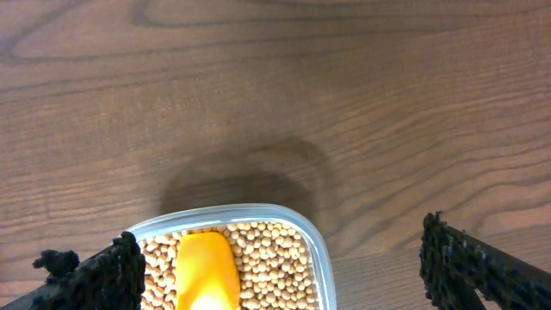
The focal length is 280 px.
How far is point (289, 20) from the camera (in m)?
0.259
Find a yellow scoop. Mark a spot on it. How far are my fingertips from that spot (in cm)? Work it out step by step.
Where the fingertips would meet: pixel (272, 256), depth ≈ 9.5 cm
Yellow scoop: pixel (207, 276), depth ≈ 17.9 cm
Forward = object depth - fingertip depth = 17.9 - 9.5 = 8.4 cm
Right of the fingertips ≈ -4.2 cm
Down from the fingertips ≈ 4.5 cm
Total distance = √(forward² + right² + down²) = √(8.4² + (-4.2)² + 4.5²) = 10.4 cm
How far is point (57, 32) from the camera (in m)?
0.262
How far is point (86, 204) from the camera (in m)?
0.260
